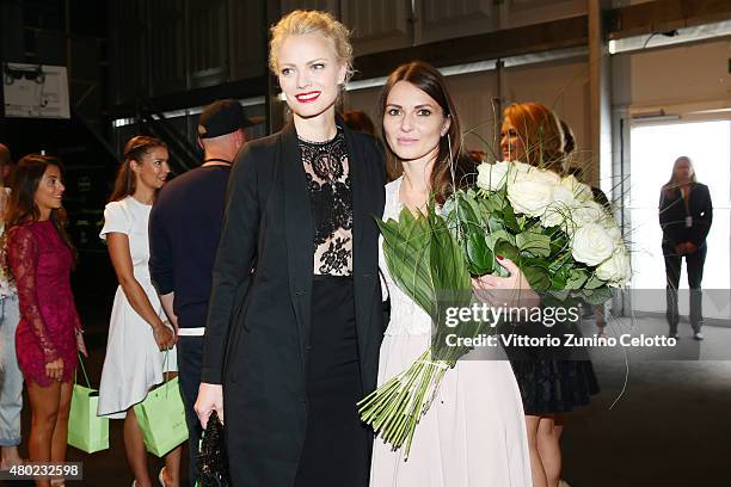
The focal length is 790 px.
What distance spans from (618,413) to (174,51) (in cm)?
953

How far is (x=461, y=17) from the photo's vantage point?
845cm

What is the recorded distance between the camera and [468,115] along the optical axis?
8.54 meters

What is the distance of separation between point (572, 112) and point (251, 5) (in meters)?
5.21

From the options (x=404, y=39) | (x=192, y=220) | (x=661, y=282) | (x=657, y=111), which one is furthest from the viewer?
(x=404, y=39)

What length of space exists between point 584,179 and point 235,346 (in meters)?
0.99

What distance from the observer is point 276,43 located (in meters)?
2.10

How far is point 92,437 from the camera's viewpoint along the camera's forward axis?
138 inches

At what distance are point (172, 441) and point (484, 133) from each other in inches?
217

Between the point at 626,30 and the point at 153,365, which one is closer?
the point at 153,365

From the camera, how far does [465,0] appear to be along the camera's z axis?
27.6 ft

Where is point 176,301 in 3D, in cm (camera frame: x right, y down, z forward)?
(-74, 23, 311)

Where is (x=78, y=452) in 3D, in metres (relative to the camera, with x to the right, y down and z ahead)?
(-1.64, 1.20, 4.52)

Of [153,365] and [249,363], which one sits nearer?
[249,363]

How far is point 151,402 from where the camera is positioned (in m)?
3.35

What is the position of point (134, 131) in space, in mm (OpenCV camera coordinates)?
(-3732, -1803, 12789)

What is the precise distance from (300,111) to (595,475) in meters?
2.66

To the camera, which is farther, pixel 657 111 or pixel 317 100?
pixel 657 111

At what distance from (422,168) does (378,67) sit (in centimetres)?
718

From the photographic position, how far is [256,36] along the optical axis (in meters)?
10.8

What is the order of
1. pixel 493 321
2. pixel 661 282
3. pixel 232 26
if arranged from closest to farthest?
pixel 493 321 → pixel 661 282 → pixel 232 26

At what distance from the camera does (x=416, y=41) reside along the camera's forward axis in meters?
8.88

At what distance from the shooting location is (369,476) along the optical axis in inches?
83.7
